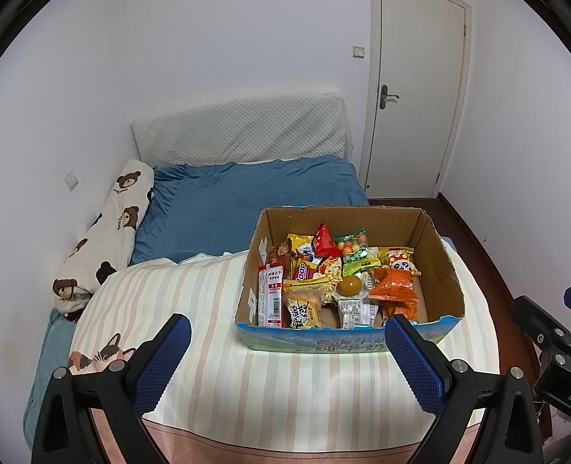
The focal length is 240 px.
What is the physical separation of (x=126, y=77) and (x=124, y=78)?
0.017 m

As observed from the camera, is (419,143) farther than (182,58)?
Yes

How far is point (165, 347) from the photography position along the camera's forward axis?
7.9 centimetres

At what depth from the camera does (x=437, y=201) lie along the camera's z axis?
1.993 metres

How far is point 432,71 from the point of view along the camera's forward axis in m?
1.220

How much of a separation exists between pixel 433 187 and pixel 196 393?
7.832 ft

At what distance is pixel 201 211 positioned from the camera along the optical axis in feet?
3.960

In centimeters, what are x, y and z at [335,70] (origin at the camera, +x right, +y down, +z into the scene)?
(33.0, -108.7, 129.7)

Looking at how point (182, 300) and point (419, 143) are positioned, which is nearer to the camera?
point (182, 300)

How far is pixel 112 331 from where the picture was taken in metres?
0.363

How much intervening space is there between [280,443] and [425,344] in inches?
12.61

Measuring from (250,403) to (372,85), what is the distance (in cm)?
179.9

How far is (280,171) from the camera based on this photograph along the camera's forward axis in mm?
1447

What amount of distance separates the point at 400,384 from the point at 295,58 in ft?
5.481

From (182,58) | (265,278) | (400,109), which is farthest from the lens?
(400,109)

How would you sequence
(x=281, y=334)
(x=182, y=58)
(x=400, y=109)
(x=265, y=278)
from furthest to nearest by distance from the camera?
(x=400, y=109)
(x=182, y=58)
(x=265, y=278)
(x=281, y=334)

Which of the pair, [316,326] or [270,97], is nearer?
[316,326]

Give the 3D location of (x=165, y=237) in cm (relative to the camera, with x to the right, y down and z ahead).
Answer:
(-60.0, 2.0, 107.6)

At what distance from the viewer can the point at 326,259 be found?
442 mm

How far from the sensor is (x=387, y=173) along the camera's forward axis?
6.080 feet

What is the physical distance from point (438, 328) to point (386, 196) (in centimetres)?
193.0

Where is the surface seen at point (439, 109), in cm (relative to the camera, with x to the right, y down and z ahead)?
(123.5, -101.5, 142.7)

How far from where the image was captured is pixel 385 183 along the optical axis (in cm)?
191.7
